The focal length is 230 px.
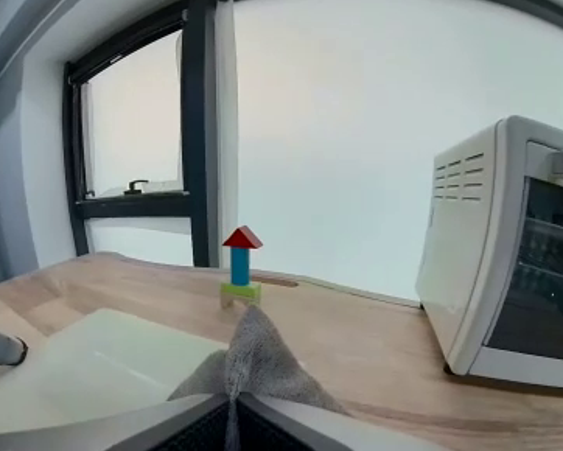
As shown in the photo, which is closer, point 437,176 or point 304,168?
point 437,176

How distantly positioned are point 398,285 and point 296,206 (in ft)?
1.48

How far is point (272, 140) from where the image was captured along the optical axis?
842mm

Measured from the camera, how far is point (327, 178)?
0.81 metres

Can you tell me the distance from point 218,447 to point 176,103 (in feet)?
3.65

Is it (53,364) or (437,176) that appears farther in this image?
(437,176)

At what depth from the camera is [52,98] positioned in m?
0.88

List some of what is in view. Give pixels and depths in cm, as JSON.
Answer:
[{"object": "board", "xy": [81, 356], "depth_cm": 12.8}, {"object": "cloth", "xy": [251, 353], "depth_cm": 10.5}]

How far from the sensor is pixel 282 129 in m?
0.83

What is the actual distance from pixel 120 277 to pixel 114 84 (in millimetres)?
1091

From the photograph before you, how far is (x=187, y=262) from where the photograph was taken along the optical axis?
0.94 metres

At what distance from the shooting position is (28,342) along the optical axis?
0.604 feet

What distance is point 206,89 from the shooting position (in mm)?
773

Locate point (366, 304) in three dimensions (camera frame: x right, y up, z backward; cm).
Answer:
(15.7, -13.6, -40.5)

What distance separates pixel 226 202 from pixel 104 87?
3.133 ft

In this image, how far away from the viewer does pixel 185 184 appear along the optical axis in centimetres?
84.3

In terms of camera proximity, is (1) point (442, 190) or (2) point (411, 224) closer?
(1) point (442, 190)

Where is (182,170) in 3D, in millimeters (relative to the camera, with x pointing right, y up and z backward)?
(-360, 218, -835)
